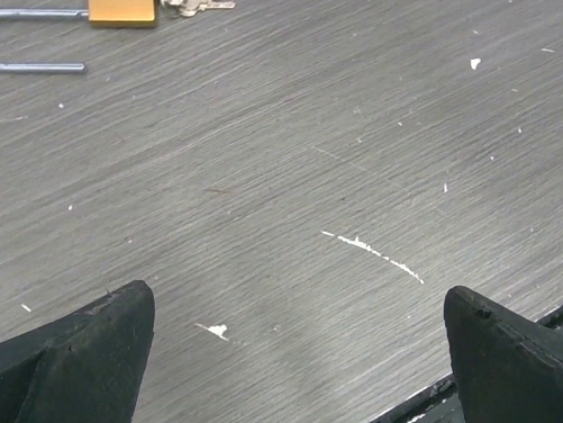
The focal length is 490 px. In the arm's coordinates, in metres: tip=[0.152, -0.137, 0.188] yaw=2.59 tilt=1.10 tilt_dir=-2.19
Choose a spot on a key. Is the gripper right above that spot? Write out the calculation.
Key: at (201, 1)
Going straight down, the gripper lands at: (266, 321)
Gap right in the picture ≈ -0.052 m
Gap up in the picture ≈ 0.232 m
Picture right, in the arm's axes = (cos(yaw), sin(yaw)) = (cos(2.59), sin(2.59)) = (-0.852, 0.524)
Picture up, in the arm's axes = (-sin(yaw), cos(yaw)) = (-0.524, -0.852)
Move = gap right · picture right + gap up · picture up = -0.052 · (-0.852, 0.524) + 0.232 · (-0.524, -0.852) = (-0.077, -0.225) m
Goal = tip + move = (0.152, -0.137) + (-0.077, -0.225) = (0.075, -0.362) m
Length of the move = √((-0.077)² + (-0.225)²) = 0.238 m
Lined up (within 0.02 m)? 0.238 ≥ 0.02, so no
